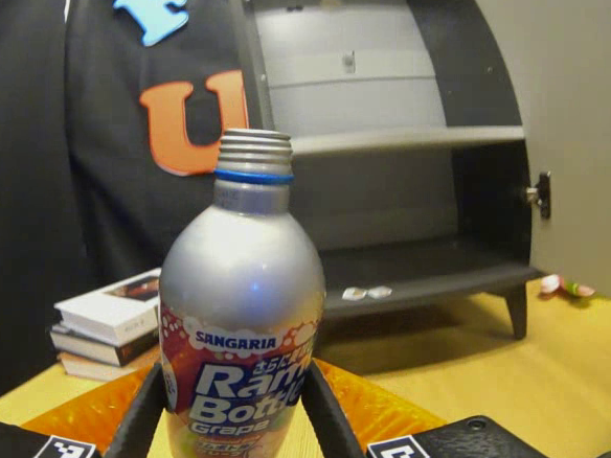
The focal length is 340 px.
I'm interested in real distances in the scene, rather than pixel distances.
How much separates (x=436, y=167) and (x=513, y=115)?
215mm

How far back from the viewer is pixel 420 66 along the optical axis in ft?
1.897

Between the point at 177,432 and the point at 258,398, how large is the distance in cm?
5.3

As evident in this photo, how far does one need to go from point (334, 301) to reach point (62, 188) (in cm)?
76.1

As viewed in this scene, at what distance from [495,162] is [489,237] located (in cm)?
13.7

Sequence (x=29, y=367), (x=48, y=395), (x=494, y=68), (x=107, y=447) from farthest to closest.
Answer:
1. (x=29, y=367)
2. (x=494, y=68)
3. (x=48, y=395)
4. (x=107, y=447)

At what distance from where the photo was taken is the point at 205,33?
0.749 metres

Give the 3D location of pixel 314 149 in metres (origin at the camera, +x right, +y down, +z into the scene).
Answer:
(0.011, -0.095, 0.343)

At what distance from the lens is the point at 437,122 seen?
59.8 centimetres

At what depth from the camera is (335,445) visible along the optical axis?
87 mm

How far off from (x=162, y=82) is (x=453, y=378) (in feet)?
3.104

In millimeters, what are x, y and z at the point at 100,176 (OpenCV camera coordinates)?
(-533, -160, 752)

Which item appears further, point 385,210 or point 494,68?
point 385,210

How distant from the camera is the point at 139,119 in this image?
0.761 m

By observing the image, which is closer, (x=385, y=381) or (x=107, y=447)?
(x=107, y=447)

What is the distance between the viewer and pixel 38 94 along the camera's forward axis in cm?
60.5

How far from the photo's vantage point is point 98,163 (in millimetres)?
751

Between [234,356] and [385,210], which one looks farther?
[385,210]

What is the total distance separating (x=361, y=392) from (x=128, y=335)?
34.0 centimetres

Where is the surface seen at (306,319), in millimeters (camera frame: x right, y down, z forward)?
(1, 30, 96)

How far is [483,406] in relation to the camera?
0.280m

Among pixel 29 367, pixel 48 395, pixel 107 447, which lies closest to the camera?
pixel 107 447

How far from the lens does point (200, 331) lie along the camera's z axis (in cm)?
8.7
